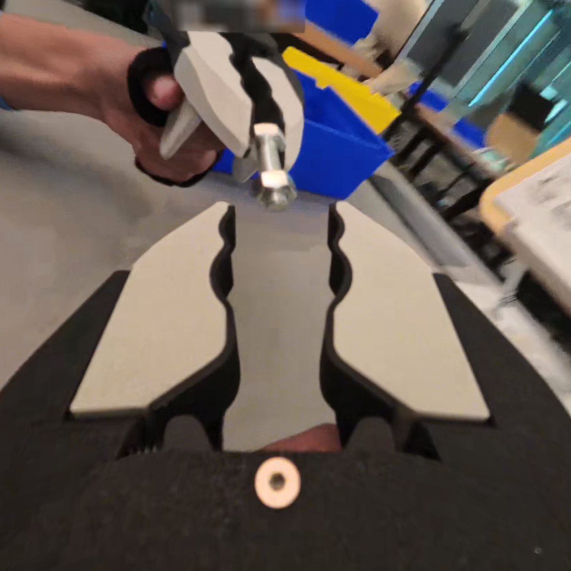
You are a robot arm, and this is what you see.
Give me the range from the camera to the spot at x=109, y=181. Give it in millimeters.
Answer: 316 mm.
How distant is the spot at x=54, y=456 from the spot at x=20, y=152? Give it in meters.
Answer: 0.322 m.
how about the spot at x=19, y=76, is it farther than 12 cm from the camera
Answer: Yep.
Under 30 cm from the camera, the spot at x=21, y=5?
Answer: Nope.
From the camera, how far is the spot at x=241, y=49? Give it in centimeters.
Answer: 19.6 cm.
